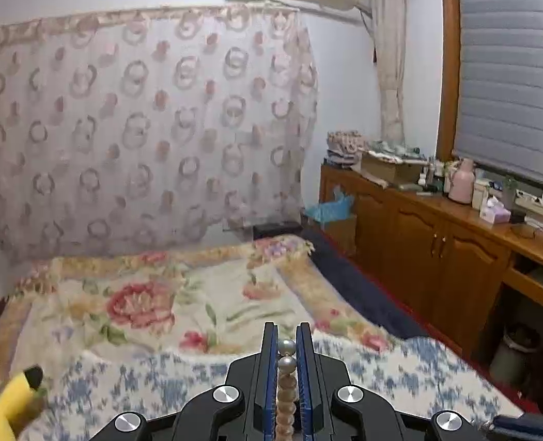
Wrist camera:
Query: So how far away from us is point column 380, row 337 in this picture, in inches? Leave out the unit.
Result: 34.4
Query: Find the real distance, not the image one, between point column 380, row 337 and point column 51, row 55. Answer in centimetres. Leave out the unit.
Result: 222.6
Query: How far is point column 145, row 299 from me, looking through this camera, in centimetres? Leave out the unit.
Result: 106.5
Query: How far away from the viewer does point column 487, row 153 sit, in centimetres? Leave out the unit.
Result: 153.5
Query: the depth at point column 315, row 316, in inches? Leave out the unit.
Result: 39.0
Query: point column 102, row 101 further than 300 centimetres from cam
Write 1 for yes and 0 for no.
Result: 0
